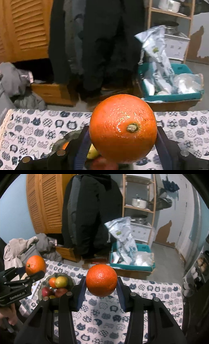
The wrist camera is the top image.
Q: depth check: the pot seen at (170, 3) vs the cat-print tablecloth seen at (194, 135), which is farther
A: The pot.
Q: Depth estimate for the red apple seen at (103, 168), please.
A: 0.250 m.
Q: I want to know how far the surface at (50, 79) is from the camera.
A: 0.892 m.
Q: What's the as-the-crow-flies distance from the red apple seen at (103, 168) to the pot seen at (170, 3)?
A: 0.872 m.
